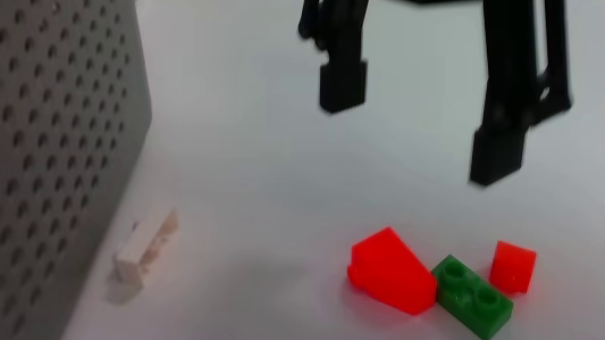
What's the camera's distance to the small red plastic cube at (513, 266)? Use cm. Around 27.3 centimeters.
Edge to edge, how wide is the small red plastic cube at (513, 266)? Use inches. My estimate is 0.6 inches.
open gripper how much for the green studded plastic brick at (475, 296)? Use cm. About 1.8 centimeters across.
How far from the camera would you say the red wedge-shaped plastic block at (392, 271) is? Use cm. Approximately 26.7 centimeters.
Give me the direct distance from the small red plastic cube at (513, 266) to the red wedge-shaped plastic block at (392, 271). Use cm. roughly 4.8 centimeters
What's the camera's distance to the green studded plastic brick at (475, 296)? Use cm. Approximately 26.2 centimeters.
